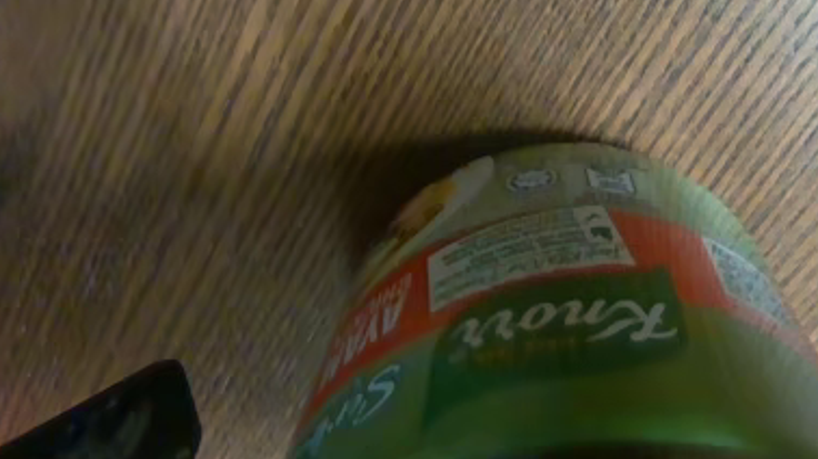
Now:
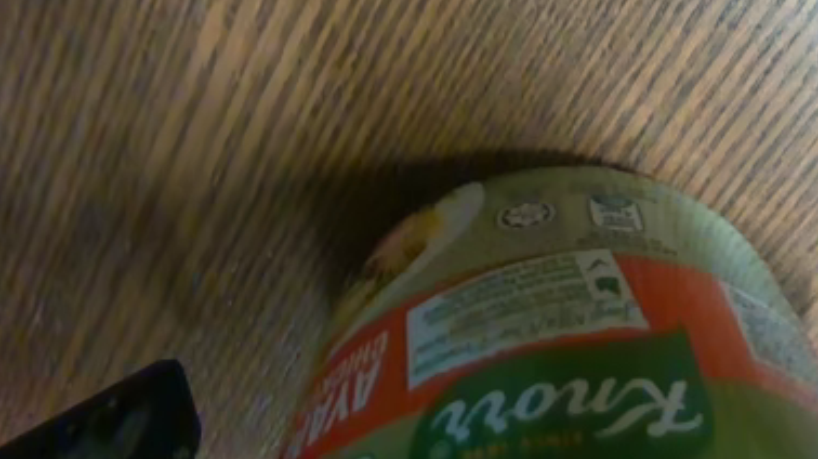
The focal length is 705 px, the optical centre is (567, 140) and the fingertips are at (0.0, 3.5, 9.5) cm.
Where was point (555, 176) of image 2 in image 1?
[557, 150]
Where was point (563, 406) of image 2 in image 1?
[561, 319]
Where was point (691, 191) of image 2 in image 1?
[681, 168]
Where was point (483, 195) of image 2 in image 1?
[493, 166]
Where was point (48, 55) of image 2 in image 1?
[114, 41]
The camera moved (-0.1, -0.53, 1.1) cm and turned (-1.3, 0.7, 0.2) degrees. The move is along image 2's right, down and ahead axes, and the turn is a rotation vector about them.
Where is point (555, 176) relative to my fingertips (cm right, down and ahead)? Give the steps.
In image 1: (557, 150)
Lens distortion: small
Without the rotation = (557, 150) rotated by (1.3, -0.7, -0.2) degrees = (548, 134)
Shift in y = 134 − 176 = -42 px
Pixels from centre = 134 − 140 = -6 px
Depth = (focal length × move down − pixels from centre × move ahead) ÷ shift = (705 × (-0.53) − (-6) × 1.1) ÷ (-42) = (-373.65 − (-6.6)) ÷ (-42) = -367.05 ÷ (-42) = 8.7 cm
Right of the camera = (x − centre x) × depth ÷ focal length = (555 − 567) × 8.7 ÷ 705 = -0.1 cm
Down from the camera = (y − centre y) × depth ÷ focal length = (176 − 140) × 8.7 ÷ 705 = 0.4 cm
Offset = (right, down, depth) − fingertips = (-0.1, 0.4, 8.7) − (0.0, 3.5, 9.5) = (-0.1, -3.1, -0.8) cm
Would closing now pinch that exact spot? no
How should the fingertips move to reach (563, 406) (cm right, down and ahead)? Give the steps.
In image 1: (561, 319)
Lens distortion: small
Without the rotation = (561, 319) rotated by (1.3, -0.7, -0.2) degrees = (553, 302)
Shift in y = 302 − 406 = -104 px
Pixels from centre = 302 − 140 = 162 px
Depth = (focal length × move down − pixels from centre × move ahead) ÷ shift = (705 × (-0.53) − 162 × 1.1) ÷ (-104) = (-373.65 − 178.2) ÷ (-104) = -551.85 ÷ (-104) = 5.3 cm
Right of the camera = (x − centre x) × depth ÷ focal length = (563 − 567) × 5.3 ÷ 705 = 0.0 cm
Down from the camera = (y − centre y) × depth ÷ focal length = (406 − 140) × 5.3 ÷ 705 = 2.0 cm
Offset = (right, down, depth) − fingertips = (0.0, 2.0, 5.3) − (0.0, 3.5, 9.5) = (0.0, -1.5, -4.2) cm
Would closing now pinch that exact spot? no
